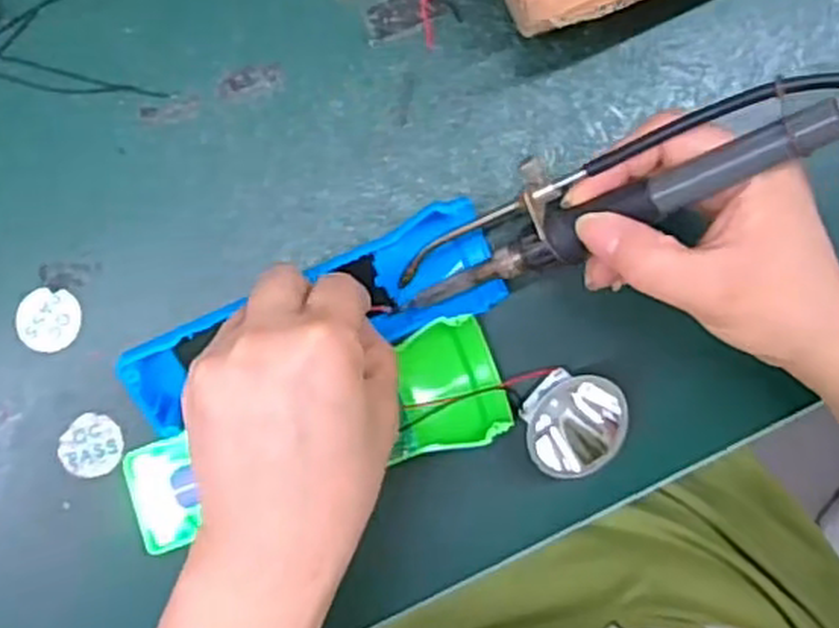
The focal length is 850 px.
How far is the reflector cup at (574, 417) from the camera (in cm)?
35.1
